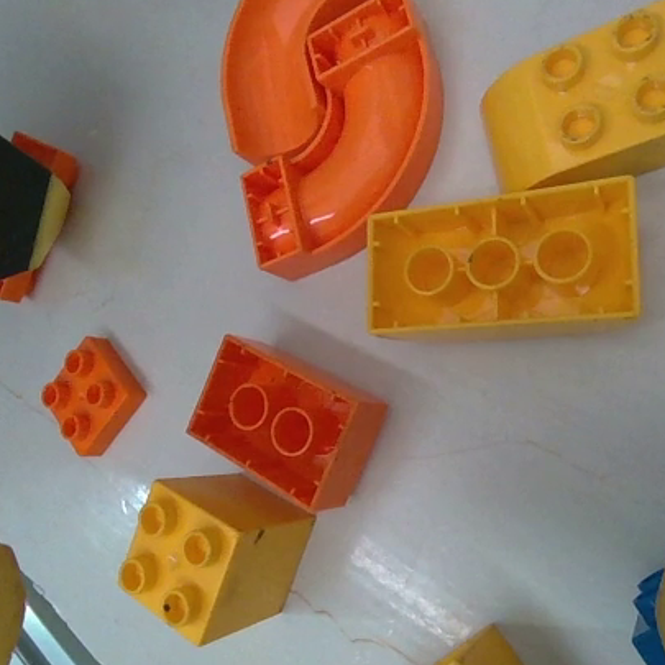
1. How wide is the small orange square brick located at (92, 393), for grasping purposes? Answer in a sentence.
I'd put it at 3.3 cm.
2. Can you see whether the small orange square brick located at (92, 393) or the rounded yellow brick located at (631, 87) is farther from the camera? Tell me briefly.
the small orange square brick
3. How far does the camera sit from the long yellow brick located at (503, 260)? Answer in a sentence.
Its depth is about 15.6 cm.
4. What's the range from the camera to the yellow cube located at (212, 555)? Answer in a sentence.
The depth is 15.7 cm.
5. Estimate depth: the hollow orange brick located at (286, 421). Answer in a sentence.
That's 17.7 cm.
